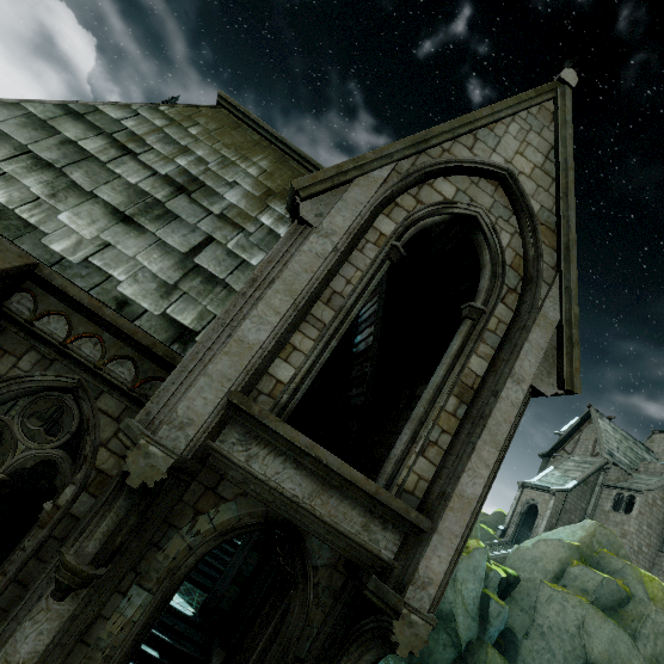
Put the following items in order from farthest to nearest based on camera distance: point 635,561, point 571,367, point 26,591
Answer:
point 635,561
point 571,367
point 26,591

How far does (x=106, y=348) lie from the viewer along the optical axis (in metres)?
5.53

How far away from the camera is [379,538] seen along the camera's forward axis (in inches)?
198

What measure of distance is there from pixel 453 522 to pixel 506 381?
2.20 metres

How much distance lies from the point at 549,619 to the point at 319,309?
23.4m

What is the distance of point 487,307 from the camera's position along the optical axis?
6.31m

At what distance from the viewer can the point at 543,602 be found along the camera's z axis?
1996cm

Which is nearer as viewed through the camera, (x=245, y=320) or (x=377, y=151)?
(x=245, y=320)

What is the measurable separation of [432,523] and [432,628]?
4.09 ft

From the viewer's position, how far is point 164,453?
4415mm

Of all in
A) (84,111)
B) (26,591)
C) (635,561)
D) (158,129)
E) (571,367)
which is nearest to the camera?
(26,591)

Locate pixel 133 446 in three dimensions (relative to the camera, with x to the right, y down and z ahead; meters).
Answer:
(-2.29, 1.32, 4.45)

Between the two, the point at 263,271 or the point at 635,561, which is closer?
the point at 263,271

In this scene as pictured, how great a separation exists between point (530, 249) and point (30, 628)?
895 cm

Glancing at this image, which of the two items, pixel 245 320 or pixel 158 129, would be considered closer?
pixel 245 320

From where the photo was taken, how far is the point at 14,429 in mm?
5506

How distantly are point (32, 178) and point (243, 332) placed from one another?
4.66m

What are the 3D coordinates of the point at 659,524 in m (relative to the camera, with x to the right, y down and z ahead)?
(25.72, 15.14, 29.02)

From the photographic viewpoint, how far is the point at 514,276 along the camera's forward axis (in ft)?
21.4

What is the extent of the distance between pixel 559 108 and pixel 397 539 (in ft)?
26.8

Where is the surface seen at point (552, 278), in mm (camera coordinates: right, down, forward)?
(3762, -901, 6439)

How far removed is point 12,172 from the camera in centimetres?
629

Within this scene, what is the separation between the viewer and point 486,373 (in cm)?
593
